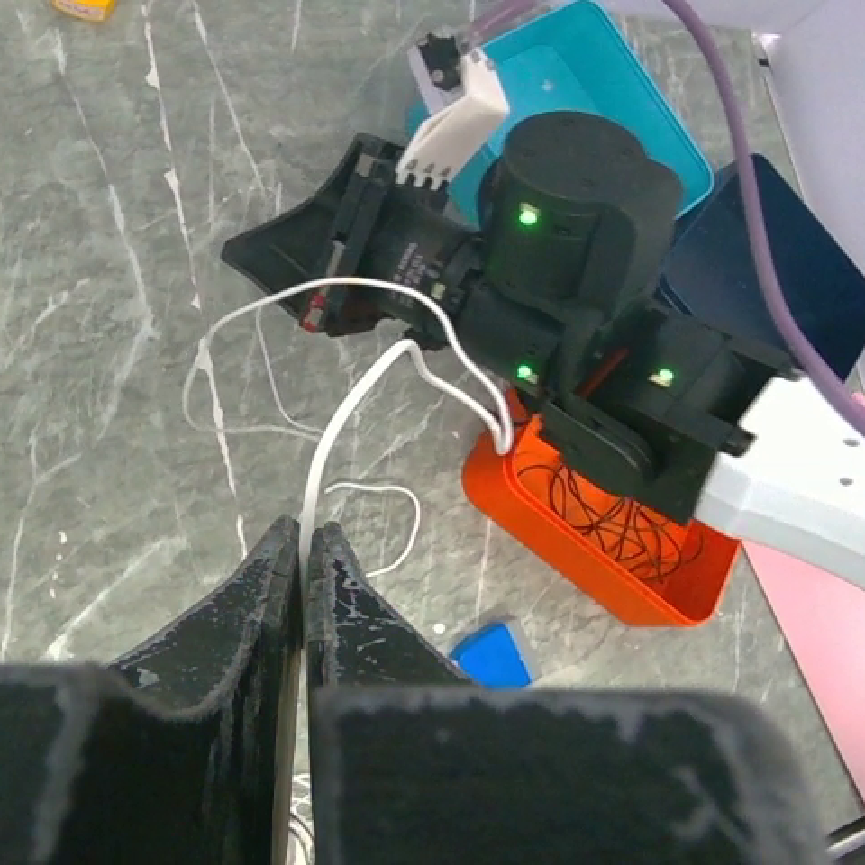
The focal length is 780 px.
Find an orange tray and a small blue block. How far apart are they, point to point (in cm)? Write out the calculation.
Orange tray: pixel (590, 550), depth ≈ 49.5 cm
Small blue block: pixel (485, 653), depth ≈ 48.9 cm
Gap in the image plane ≈ 9.3 cm
Depth gap = 49.5 − 48.9 = 0.6 cm
Total distance = √(gap in the image plane² + depth gap²) = √(9.3² + 0.6²) = 9.3 cm
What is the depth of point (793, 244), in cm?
66.5
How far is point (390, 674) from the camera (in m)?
0.08
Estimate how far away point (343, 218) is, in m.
0.38
